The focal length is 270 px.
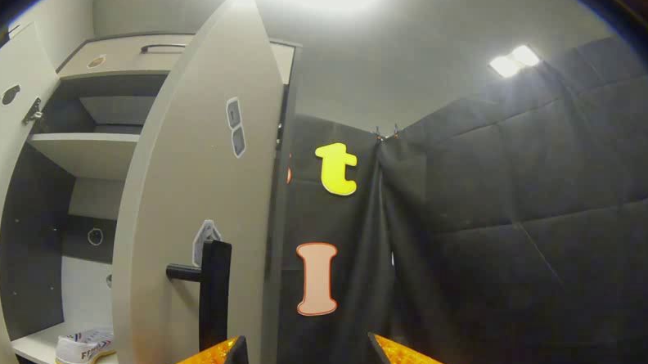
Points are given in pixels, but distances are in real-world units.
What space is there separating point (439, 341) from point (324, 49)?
1638mm

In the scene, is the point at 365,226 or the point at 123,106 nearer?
the point at 123,106

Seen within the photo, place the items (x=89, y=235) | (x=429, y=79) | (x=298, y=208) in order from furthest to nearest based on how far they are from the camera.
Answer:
(x=429, y=79), (x=298, y=208), (x=89, y=235)

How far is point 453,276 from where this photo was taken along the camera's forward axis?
26.13 inches

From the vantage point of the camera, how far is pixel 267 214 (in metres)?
0.353

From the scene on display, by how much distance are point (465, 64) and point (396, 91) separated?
79.9cm

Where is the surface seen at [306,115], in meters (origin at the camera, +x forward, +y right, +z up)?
(1.180, -0.076, 0.352)

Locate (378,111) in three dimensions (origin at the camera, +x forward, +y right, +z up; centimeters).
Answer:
(131.7, 28.6, 42.7)

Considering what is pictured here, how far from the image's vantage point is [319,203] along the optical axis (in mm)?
992

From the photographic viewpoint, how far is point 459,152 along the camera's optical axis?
799 millimetres

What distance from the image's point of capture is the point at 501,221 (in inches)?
22.75

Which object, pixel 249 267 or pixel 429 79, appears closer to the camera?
pixel 249 267

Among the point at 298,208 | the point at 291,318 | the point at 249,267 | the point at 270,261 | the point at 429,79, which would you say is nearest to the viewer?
the point at 249,267

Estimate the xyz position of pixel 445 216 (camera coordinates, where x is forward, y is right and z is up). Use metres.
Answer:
(0.760, 0.386, -0.108)

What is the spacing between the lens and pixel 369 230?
101.5 cm

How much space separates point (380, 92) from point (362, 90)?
3.96 inches

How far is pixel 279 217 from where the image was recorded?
0.355m

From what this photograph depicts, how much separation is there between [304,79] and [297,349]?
1339 mm

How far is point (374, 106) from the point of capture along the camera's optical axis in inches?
51.96

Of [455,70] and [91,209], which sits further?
[455,70]

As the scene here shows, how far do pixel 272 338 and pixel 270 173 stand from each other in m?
0.266

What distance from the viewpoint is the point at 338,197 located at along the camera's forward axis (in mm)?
1038

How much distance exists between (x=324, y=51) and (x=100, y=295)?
1578 mm
